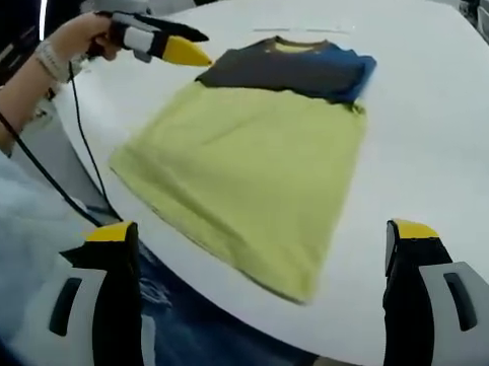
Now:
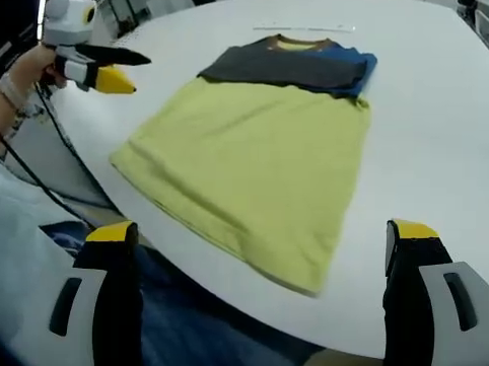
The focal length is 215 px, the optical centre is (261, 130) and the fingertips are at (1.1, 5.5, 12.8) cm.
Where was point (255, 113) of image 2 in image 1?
[251, 118]
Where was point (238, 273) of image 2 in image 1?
[230, 279]
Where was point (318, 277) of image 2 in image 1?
[307, 285]
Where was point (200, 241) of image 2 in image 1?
[194, 247]
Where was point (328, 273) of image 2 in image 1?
[318, 282]
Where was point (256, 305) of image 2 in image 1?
[247, 311]
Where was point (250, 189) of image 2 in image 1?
[243, 196]
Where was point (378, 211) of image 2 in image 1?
[370, 219]
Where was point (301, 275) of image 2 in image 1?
[291, 283]
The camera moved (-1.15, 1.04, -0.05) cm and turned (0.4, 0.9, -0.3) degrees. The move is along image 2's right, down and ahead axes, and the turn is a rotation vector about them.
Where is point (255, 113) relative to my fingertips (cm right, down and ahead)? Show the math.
In image 1: (251, 118)
Lens distortion: small
Without the rotation = (251, 118) rotated by (-0.4, -0.9, 0.3) degrees = (248, 119)
Disparity in x = 248 - 255 = -7 px, too small to triangulate
Depth by eye ≈ 31.4 cm
Right of the camera = (x - centre x) · depth / focal length = (255 - 261) · 31.4 / 215 = -0.9 cm
Down from the camera = (y - centre y) · depth / focal length = (113 - 130) · 31.4 / 215 = -2.5 cm
From the fingertips = (right, down, depth) - fingertips = (-0.9, -2.5, 31.4) - (1.1, 5.5, 12.8) = (-2.0, -8.0, 18.6) cm
Would closing now pinch that exact spot? no
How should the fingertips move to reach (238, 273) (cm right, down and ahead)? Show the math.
In image 1: (230, 279)
Lens distortion: too large to triangulate
Depth by eye ≈ 16.5 cm
Right of the camera ≈ -2.0 cm
Down from the camera ≈ 13.0 cm
From the fingertips = (right, down, depth) - fingertips = (-2.0, 13.0, 16.5) - (1.1, 5.5, 12.8) = (-3.1, 7.5, 3.7) cm
Would closing now pinch that exact spot? no
